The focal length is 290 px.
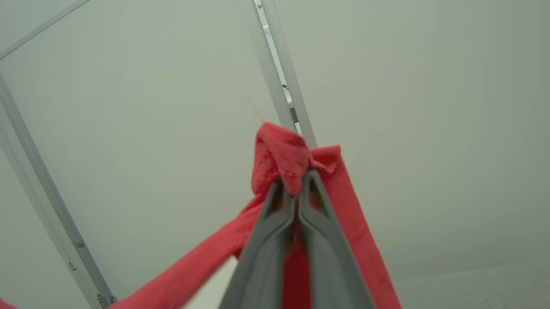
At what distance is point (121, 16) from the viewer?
2.846 feet

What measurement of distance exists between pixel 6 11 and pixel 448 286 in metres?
1.52

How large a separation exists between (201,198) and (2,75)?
0.90 metres

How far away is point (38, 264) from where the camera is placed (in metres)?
1.04

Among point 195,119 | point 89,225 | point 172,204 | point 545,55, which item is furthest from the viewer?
point 89,225

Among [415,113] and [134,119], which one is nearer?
[415,113]

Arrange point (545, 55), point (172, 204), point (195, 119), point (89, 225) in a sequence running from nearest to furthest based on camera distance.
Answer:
point (545, 55) < point (195, 119) < point (172, 204) < point (89, 225)

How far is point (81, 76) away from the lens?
0.97 metres

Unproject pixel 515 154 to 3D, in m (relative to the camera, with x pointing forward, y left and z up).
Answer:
(0.660, -0.587, -0.001)

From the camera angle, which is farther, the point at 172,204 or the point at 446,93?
the point at 172,204

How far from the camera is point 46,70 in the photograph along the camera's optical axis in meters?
1.00

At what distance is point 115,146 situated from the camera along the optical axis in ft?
3.27

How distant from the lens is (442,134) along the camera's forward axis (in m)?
0.70

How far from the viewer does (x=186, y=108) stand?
0.88 metres

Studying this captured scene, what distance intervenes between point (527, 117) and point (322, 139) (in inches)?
19.28

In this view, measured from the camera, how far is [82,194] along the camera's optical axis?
1.10 m

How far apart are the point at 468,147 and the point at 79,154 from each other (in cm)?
124.9

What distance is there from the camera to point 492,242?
2.372ft

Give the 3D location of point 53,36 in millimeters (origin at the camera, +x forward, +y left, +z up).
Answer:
(958, 740, 396)

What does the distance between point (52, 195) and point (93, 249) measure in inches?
10.37

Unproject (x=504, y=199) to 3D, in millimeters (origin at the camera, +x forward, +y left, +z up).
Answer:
(690, -585, -116)

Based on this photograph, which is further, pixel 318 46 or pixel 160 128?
pixel 160 128

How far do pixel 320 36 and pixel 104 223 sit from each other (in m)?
1.02
